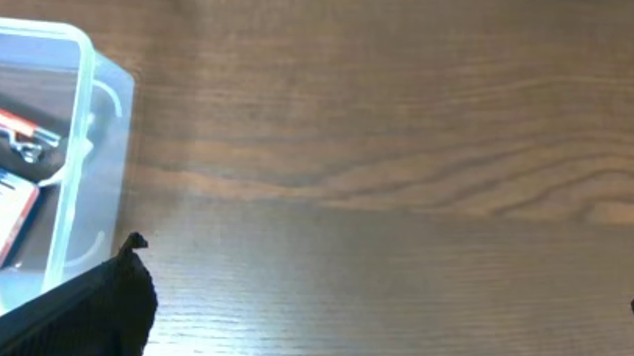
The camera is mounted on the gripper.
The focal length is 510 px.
Tell me the along-axis distance from the gripper's tips to the container near column 25, row 64. No need to be exact.
Answer:
~31 centimetres
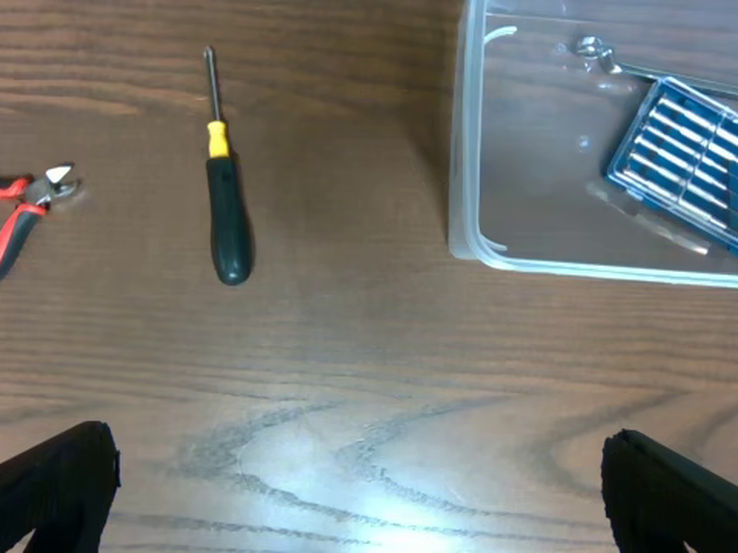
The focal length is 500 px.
Tell me the along-axis distance from the gripper's tips to the container near column 545, row 217. No need to be exact.
Answer:
~23 centimetres
